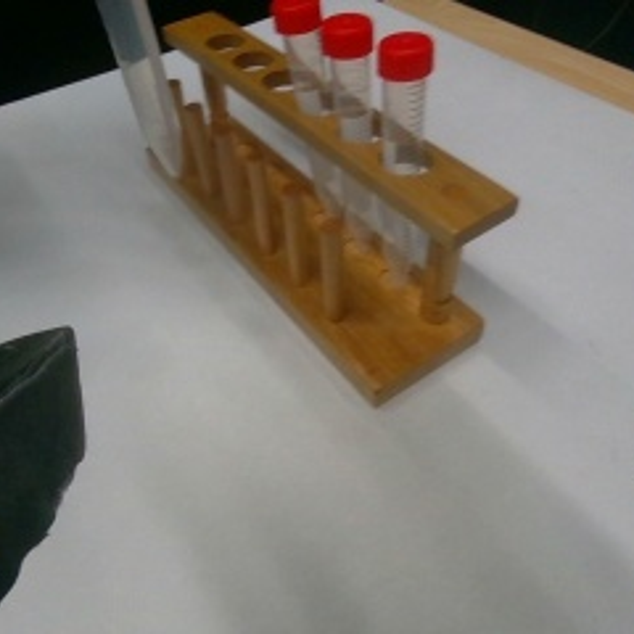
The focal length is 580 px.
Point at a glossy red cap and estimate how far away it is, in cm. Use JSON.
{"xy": [408, 46], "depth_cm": 20.5}
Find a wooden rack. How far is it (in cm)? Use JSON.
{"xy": [387, 328], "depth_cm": 27.0}
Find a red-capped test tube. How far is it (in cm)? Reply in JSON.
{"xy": [347, 27], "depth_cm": 21.8}
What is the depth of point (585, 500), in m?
0.226
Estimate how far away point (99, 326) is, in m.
0.300
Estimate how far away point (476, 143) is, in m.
0.395
